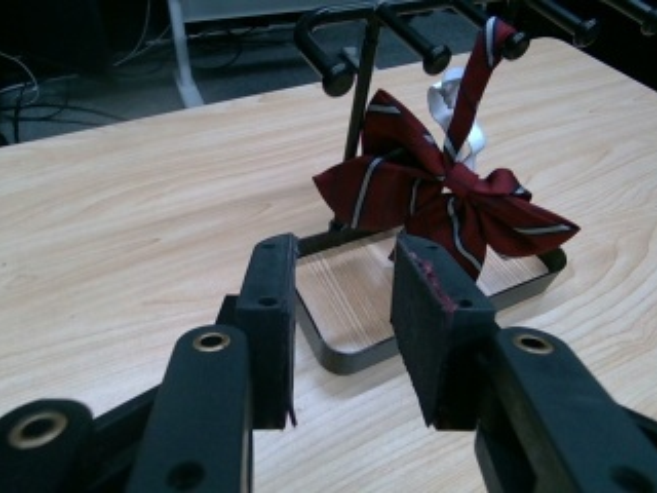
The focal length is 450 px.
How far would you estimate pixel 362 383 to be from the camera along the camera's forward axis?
0.944ft

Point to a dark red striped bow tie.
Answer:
(442, 200)

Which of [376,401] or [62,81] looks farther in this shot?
[62,81]

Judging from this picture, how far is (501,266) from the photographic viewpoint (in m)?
0.353

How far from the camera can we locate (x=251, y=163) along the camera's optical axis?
42.3 cm

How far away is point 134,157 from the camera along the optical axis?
1.359 ft

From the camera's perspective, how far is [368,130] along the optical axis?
0.867ft

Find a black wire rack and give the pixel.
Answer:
(407, 38)

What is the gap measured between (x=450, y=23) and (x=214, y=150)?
7.275 ft

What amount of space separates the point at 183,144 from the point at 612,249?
15.68 inches

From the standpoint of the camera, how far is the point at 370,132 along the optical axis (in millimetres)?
265

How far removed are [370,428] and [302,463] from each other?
0.046 meters

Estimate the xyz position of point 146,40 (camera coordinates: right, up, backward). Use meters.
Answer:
(-0.731, 0.830, -1.743)

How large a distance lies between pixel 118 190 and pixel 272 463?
267mm

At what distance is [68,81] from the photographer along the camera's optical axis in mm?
1631

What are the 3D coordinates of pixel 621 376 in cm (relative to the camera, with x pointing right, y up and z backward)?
(19.6, -8.7, -30.9)

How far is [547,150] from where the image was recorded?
0.475m

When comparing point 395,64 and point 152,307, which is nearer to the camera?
point 152,307

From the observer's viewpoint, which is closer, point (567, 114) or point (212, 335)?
point (212, 335)
